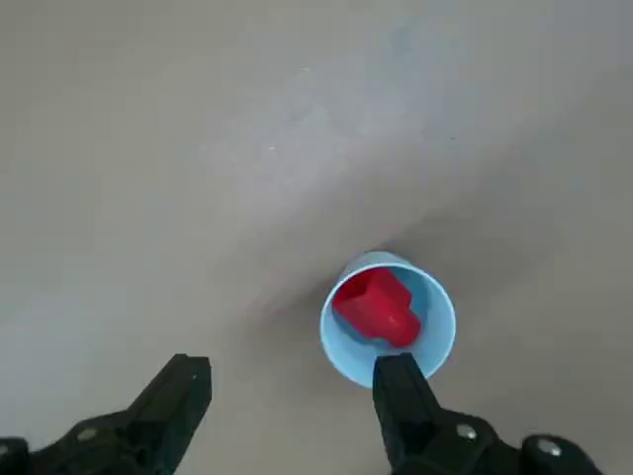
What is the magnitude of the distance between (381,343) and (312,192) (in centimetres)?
12.0

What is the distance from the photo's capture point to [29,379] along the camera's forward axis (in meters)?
0.330

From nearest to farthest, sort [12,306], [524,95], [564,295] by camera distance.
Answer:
1. [524,95]
2. [564,295]
3. [12,306]

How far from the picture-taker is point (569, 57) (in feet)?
0.860

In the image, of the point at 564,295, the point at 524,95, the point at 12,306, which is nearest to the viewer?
the point at 524,95

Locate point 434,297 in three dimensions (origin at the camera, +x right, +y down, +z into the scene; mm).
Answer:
(71, 35, 236)

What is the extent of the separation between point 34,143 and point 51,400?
218 mm

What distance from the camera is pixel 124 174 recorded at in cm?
29.5

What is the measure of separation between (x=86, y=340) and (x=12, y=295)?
72mm

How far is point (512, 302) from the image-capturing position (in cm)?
29.3

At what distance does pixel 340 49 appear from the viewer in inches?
10.65

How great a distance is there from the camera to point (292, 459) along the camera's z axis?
327mm

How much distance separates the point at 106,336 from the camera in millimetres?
318

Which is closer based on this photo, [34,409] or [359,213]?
[359,213]

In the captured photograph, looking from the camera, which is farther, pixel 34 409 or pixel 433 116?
pixel 34 409

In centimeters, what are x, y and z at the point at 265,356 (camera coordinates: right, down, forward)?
(-4.4, 9.4, 31.3)

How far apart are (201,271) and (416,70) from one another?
0.221 meters

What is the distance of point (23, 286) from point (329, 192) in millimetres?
266

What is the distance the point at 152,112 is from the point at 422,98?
19.9cm

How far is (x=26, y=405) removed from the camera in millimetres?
334

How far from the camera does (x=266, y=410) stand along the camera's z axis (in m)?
0.321

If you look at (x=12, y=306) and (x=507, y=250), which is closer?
(x=507, y=250)

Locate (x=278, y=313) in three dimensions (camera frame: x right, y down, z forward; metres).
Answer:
(-0.033, 0.057, 0.306)
